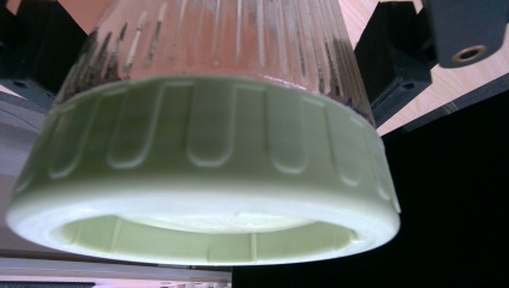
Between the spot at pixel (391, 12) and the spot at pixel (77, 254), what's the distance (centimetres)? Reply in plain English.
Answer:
The spot at pixel (391, 12) and the spot at pixel (77, 254) are 152.8cm apart.
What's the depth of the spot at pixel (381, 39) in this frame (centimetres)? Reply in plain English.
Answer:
The distance between the lens and the spot at pixel (381, 39) is 7.0cm.
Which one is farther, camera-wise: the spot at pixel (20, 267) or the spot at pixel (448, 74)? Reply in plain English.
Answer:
Between the spot at pixel (20, 267) and the spot at pixel (448, 74), the greater distance from the camera belongs to the spot at pixel (20, 267).
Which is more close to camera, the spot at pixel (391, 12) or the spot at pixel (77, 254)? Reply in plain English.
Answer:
Of the spot at pixel (391, 12) and the spot at pixel (77, 254), the shallower in depth is the spot at pixel (391, 12).
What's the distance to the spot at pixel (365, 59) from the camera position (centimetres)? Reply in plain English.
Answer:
Measured from the camera, the spot at pixel (365, 59) is 7.7cm away.
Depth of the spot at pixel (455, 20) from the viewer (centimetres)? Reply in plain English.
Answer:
The camera's distance to the spot at pixel (455, 20) comes out to 5.0cm.
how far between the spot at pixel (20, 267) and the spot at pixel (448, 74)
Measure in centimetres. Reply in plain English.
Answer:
The vector from the spot at pixel (20, 267) to the spot at pixel (448, 74) has a length of 152.9cm.
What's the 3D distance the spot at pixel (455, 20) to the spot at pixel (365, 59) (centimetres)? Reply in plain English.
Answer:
Straight-line distance, the spot at pixel (455, 20) to the spot at pixel (365, 59): 2.8cm.
